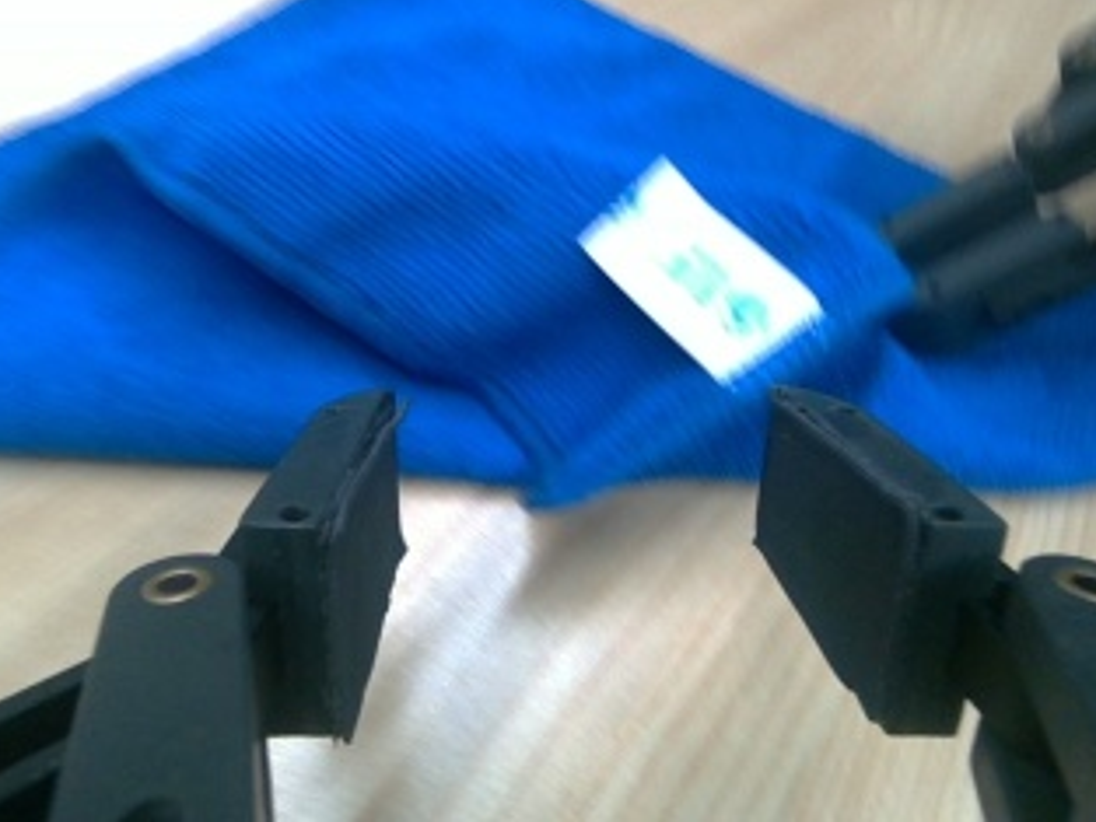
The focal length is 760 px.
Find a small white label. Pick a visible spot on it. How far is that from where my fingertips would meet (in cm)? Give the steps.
Where the fingertips would meet: at (566, 452), depth ~ 11.4 cm
Small white label: at (702, 267), depth ~ 16.1 cm
Forward = object depth - fingertip depth = 16.1 - 11.4 = 4.7 cm
Right of the fingertips ~ 3.3 cm
Down from the fingertips ~ -3.6 cm
Total distance = sqrt(forward**2 + right**2 + down**2) = sqrt(4.7**2 + 3.3**2 + (-3.6)**2) = 6.8 cm
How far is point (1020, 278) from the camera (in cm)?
16.2
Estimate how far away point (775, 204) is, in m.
0.170
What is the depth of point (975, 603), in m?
0.069
